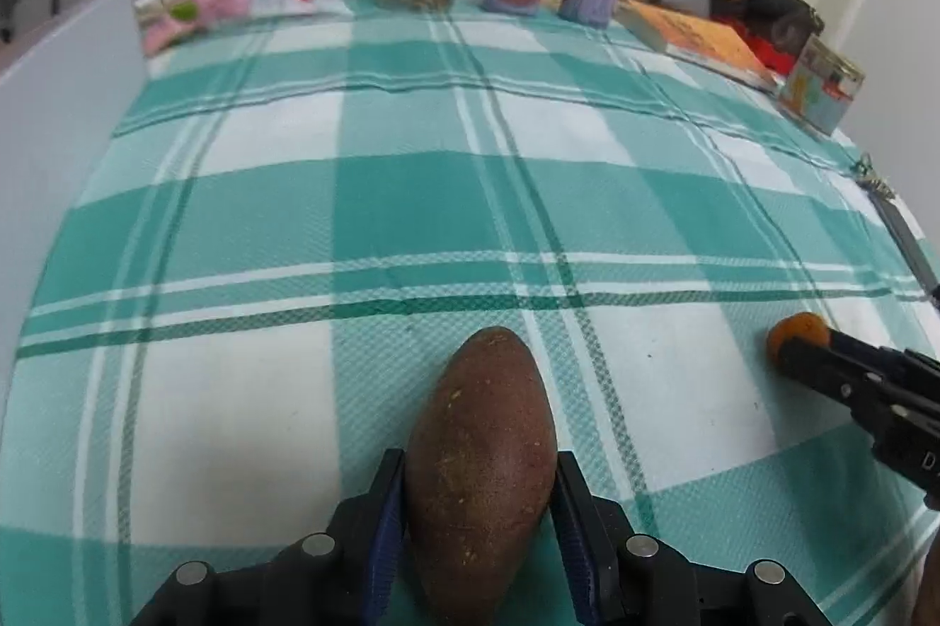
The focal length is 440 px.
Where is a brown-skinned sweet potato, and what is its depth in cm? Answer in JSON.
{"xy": [480, 464], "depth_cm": 9.4}
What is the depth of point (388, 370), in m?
0.143
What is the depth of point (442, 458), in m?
0.095
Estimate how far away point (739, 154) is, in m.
0.279
